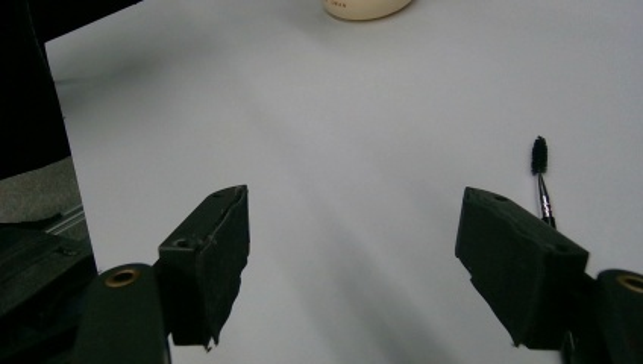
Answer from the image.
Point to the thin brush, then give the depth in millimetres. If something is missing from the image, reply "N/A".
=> (539, 172), 184 millimeters
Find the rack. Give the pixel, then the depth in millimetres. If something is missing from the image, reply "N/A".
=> N/A
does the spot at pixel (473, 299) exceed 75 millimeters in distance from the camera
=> yep
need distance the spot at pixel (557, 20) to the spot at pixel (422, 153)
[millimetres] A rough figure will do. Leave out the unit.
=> 175
